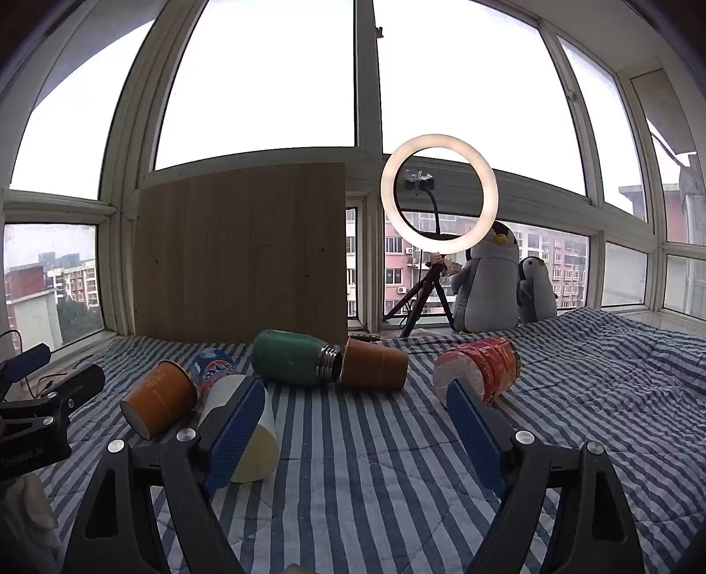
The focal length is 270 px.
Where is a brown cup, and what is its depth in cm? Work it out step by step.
Pixel: (375, 364)
Endpoints: (343, 362), (407, 373)
Size in pixels = sqrt((407 - 343)^2 + (373 - 362)^2) = 65 px
Actual size: about 8.7 cm
Depth = focal length * actual size / size in pixels = 270 * 8.7 / 65 = 36.1 cm
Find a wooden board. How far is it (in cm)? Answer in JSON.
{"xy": [238, 256], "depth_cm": 55.7}
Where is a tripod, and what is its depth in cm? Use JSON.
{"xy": [421, 297], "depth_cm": 58.9}
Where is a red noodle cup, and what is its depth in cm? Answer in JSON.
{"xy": [484, 370], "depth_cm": 26.9}
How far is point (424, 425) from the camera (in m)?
0.286
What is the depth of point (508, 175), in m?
0.653
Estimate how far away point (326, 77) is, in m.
0.563
